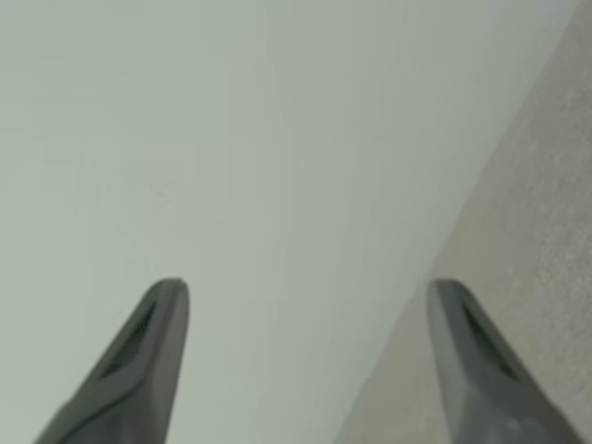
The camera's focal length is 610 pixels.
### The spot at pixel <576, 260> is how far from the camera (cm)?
27.0cm

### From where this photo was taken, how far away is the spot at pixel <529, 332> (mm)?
286mm

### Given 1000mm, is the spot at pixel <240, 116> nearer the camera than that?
yes

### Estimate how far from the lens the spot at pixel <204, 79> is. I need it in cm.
58.6cm

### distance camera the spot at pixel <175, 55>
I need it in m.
0.577m

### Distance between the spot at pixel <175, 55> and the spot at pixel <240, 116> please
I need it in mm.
82mm

